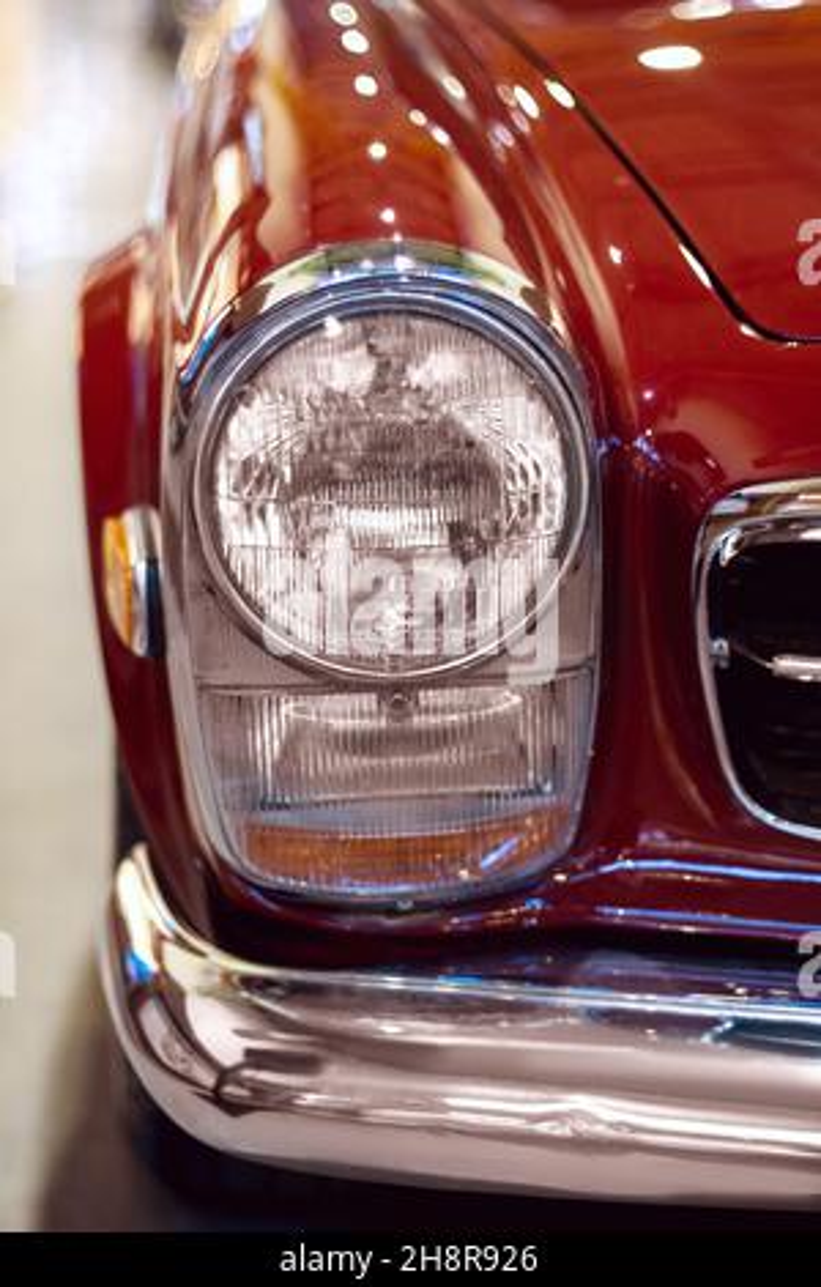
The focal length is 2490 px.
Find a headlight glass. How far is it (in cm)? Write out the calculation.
Location: (389, 598)
Edge pixels: (379, 905), (395, 280)
Size in the image = √((395 − 379)² + (905 − 280)²) = 625 px
Real size ≈ 30.2 cm
Depth = focal length × real size / size in the image = 2490 × 30.2 / 625 = 120.3 cm
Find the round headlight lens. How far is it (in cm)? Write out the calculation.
Location: (392, 494)
Edge pixels: (214, 554), (576, 428)
Size in the image = √((576 − 214)² + (554 − 428)²) = 383 px
Real size ≈ 18.4 cm
Depth = focal length × real size / size in the image = 2490 × 18.4 / 383 = 119.6 cm
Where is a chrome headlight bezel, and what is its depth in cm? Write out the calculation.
Location: (239, 622)
Edge pixels: (288, 896), (392, 245)
Size in the image = √((392 − 288)² + (896 − 245)²) = 659 px
Real size ≈ 31.6 cm
Depth = focal length × real size / size in the image = 2490 × 31.6 / 659 = 119.4 cm
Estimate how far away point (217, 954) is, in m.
1.277
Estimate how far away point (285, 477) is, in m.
1.196
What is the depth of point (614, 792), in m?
1.247
